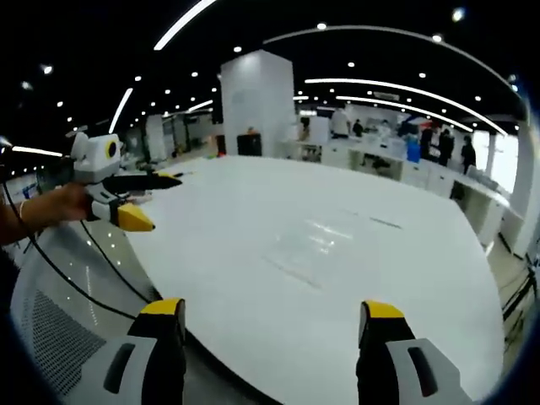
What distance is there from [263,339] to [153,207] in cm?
64.5

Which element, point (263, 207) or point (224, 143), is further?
point (224, 143)

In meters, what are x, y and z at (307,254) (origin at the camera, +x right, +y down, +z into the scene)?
(0.081, 0.100, 0.389)

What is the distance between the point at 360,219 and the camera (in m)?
0.514

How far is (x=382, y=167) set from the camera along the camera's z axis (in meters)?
3.880

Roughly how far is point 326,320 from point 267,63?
2459 mm

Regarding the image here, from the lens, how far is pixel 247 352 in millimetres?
195

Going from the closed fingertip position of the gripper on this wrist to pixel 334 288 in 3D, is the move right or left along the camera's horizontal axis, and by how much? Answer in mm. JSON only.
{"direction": "right", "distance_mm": 108}

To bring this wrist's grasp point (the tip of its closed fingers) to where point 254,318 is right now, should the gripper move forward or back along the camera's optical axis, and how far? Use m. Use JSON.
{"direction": "forward", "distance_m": 0.122}

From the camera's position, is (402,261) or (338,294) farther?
(402,261)

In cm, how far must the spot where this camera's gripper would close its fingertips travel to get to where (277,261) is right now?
24.9

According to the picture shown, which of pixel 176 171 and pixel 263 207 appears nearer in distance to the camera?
pixel 263 207

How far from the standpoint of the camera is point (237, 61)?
5.554 feet

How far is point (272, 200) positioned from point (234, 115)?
198.8 cm

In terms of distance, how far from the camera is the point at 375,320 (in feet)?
0.217

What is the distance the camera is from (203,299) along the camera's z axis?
0.905 ft

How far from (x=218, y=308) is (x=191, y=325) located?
5.9 centimetres

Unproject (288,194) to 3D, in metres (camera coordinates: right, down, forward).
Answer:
(0.067, -0.061, 0.685)

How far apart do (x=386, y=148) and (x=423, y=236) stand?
2202mm

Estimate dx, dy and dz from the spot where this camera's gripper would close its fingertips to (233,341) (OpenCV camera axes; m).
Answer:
(-0.069, 0.142, 0.082)

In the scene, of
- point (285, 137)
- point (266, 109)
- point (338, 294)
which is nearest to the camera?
point (338, 294)

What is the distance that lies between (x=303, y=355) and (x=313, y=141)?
240.6 cm

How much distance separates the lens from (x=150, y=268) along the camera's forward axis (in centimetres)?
32.8

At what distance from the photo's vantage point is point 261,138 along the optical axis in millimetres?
2072

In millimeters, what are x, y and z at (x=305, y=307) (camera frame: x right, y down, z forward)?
(57, 166, 267)

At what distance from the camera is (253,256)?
38.6 cm

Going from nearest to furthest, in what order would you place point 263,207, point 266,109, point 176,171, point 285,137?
1. point 263,207
2. point 176,171
3. point 266,109
4. point 285,137
